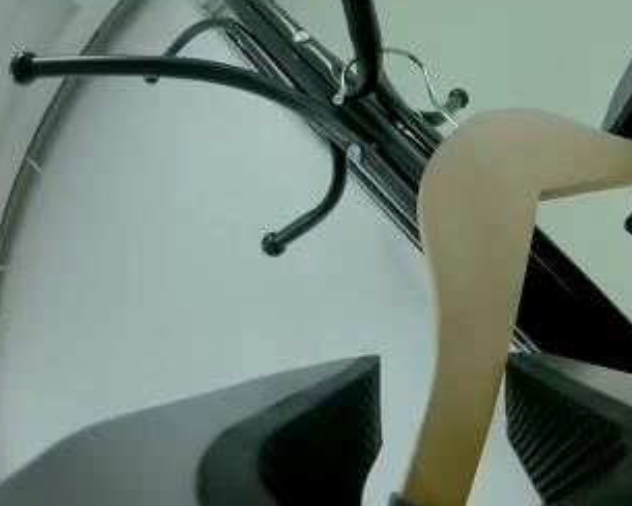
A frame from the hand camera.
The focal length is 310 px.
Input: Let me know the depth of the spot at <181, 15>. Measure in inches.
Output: Depth: 35.4 in.
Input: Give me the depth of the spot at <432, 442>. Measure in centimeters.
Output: I'd say 8.4 cm.
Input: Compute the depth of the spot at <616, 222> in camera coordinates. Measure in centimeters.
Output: Close to 45.6 cm.
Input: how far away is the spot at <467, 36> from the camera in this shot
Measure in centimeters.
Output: Somewhere near 63.7 cm.
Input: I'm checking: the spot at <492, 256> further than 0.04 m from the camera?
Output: Yes.
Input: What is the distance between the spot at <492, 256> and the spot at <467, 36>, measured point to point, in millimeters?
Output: Around 852 mm.
